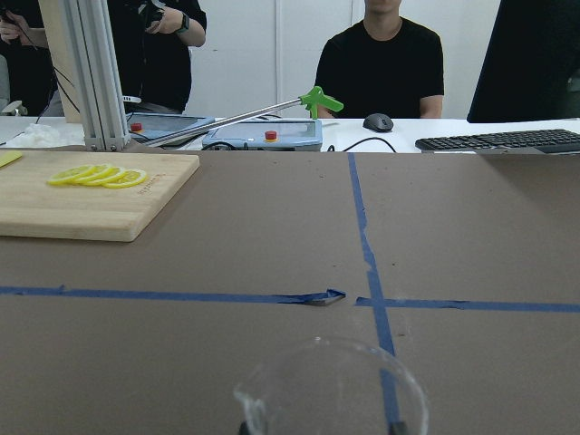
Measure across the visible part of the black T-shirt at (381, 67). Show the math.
Physical size ≈ 46.0 cm
Edge pixels: (318, 67), (442, 67)
Size in the image = 442 − 318 = 124 px
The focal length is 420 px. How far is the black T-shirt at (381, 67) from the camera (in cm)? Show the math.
Distance from the camera = focal length × physical size / size in the image = 420 × 46.0 / 124 = 155.8 cm
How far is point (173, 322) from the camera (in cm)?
32.1
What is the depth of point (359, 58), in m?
1.567
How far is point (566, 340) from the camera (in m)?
0.301
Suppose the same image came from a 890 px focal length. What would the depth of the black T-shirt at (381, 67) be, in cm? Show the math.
Distance from the camera = focal length × physical size / size in the image = 890 × 46.0 / 124 = 330.2 cm
